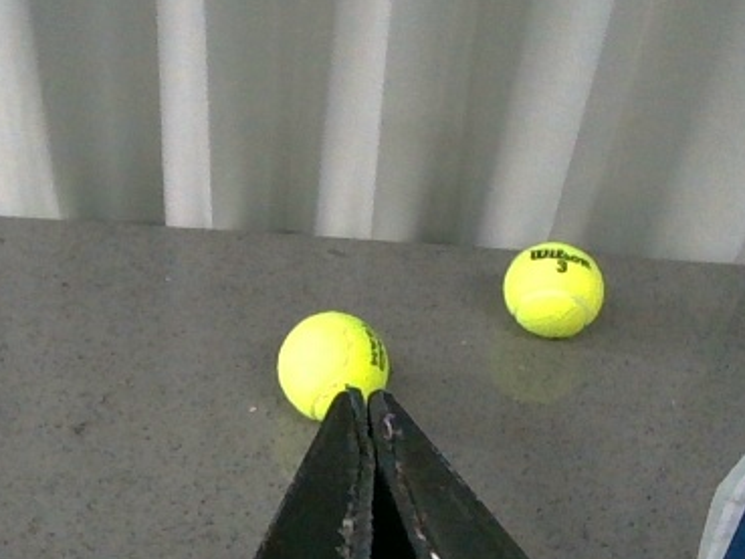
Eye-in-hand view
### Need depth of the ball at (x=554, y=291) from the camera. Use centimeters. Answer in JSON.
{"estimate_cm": 55.3}

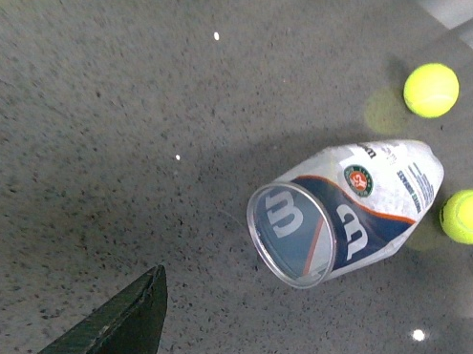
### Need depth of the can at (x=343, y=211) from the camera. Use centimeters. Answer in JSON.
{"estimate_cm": 25.0}

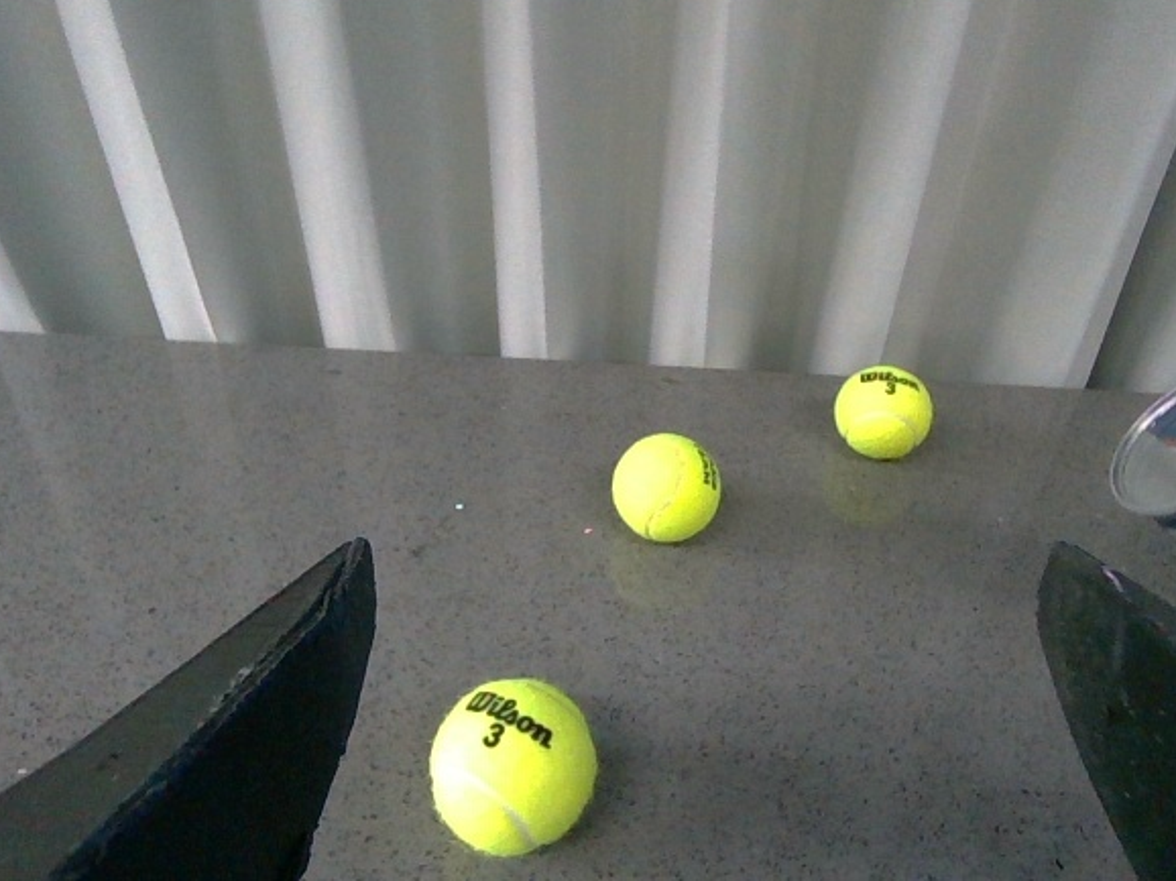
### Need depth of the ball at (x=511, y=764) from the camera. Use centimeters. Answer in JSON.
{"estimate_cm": 30.7}

